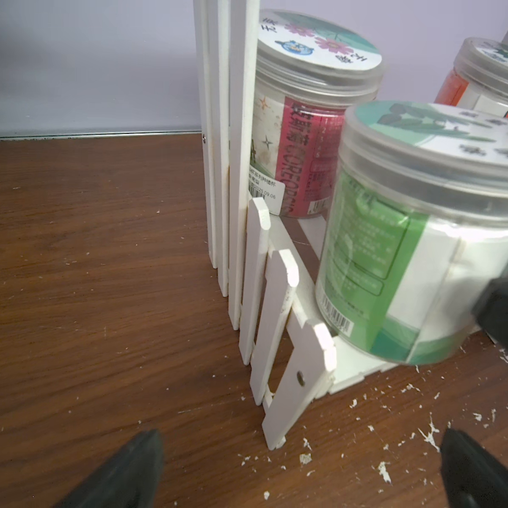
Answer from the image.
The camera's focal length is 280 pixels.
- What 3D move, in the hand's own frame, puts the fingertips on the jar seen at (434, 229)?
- right: 4.4 cm, up: 6.0 cm and forward: 2.2 cm
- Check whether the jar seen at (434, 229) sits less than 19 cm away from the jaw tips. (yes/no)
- yes
